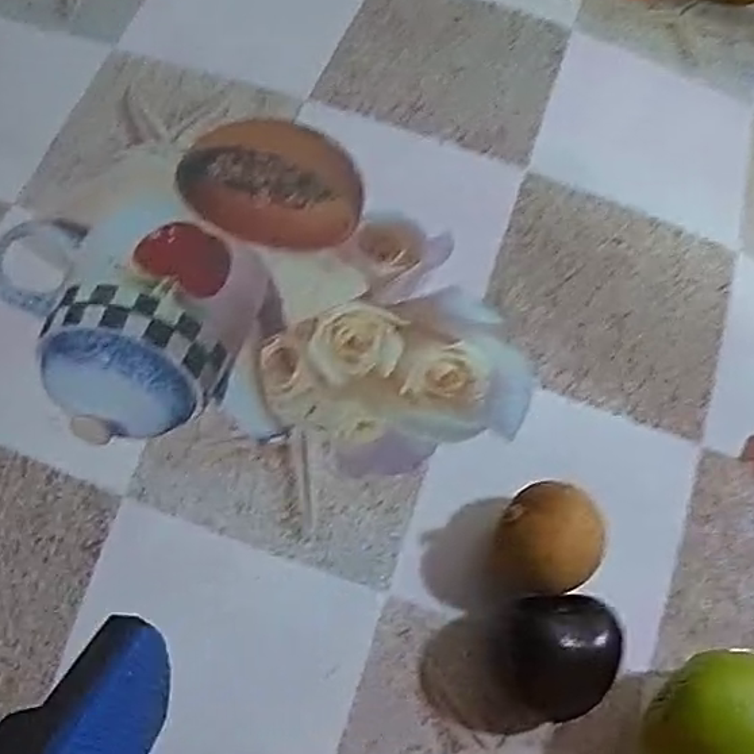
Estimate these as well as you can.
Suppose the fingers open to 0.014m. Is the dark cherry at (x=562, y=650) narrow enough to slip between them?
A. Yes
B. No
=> B.
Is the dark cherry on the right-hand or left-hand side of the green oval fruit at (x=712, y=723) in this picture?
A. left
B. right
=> A.
